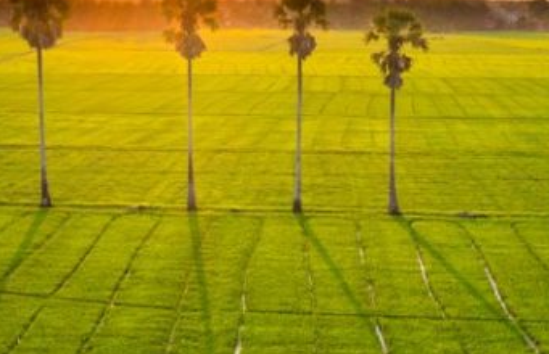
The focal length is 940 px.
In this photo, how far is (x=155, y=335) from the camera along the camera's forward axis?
36.9 metres

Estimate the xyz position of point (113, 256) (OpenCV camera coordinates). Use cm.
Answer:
(-817, 408, 4821)

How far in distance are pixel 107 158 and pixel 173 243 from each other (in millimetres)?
30871

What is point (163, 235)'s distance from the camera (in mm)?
52576

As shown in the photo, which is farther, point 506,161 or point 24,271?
point 506,161

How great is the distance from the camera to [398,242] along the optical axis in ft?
168

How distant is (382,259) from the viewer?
47589 mm

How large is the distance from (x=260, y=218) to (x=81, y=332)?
21.0 metres

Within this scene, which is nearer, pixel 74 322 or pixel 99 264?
pixel 74 322

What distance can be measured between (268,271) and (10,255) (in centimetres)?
1332

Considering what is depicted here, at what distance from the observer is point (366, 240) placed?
5152 centimetres

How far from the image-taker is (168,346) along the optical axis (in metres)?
35.8

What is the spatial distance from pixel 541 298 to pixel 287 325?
11752 mm

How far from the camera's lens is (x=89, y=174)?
7263cm

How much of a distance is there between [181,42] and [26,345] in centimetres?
2920

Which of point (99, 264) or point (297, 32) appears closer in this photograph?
point (99, 264)

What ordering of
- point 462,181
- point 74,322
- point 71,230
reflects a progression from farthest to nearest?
point 462,181
point 71,230
point 74,322

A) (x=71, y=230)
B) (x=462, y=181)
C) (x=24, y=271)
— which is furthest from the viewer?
(x=462, y=181)

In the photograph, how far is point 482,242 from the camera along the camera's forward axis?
5092 centimetres

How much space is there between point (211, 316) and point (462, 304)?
10868 mm

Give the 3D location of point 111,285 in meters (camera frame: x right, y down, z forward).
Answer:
(-7.42, 4.99, 43.29)

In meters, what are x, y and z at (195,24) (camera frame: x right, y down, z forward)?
(-5.00, -9.67, 60.83)

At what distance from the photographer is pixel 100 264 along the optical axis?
46.7 m
